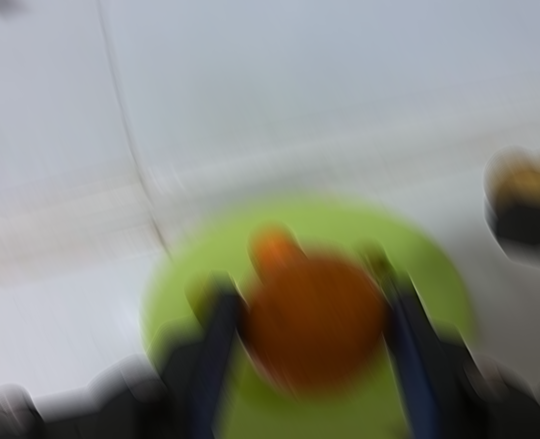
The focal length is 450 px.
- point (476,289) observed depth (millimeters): 313
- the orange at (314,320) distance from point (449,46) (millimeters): 364
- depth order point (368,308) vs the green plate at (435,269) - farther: green plate at (435,269)
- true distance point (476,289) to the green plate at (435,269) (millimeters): 39
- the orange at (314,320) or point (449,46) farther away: point (449,46)
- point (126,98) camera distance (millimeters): 326
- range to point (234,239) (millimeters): 358
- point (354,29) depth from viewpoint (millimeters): 344
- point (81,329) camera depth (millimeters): 319
